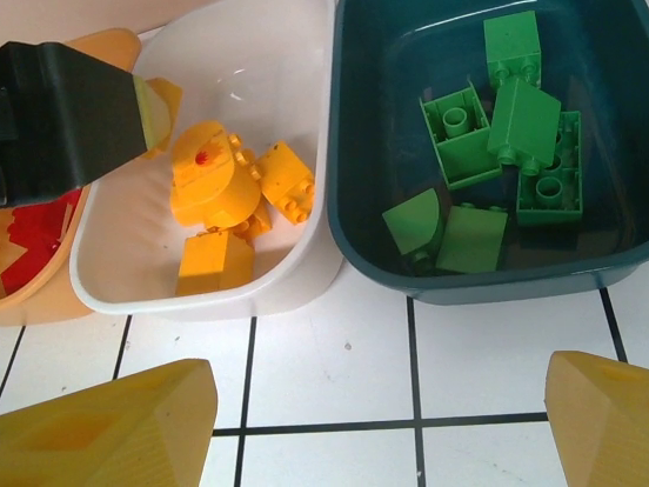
Farther from the gripper's fingertips: the green lego located at <457, 125> or the orange bin located at <47, 299>?
=> the orange bin
Which direction on screen, down or up, brings the orange bin located at <47, 299> to the dark teal bin located at <413, 11>?
=> up
If the orange bin located at <47, 299> were slid to the white bin located at <248, 57>, which way would it move in the image, down or up?
=> up
For the orange bin located at <47, 299> to end up at the dark teal bin located at <413, 11>, does it shift right or left?
=> right
Is the robot hand farther right than the white bin located at <248, 57>? Write 1 for yes and 0 for no.
=> 1
to bring the green lego located at <457, 125> to the white bin located at <248, 57>, closer to camera or farther from camera?
=> farther
